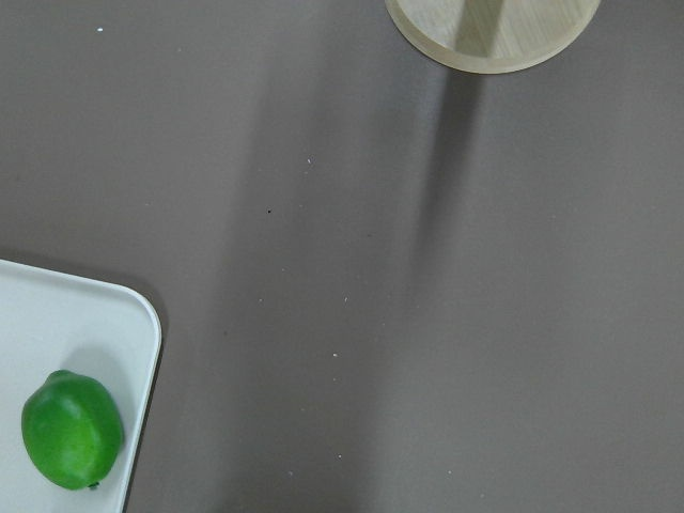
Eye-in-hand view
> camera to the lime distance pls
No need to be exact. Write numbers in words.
Eleven inches
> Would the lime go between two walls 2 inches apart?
No
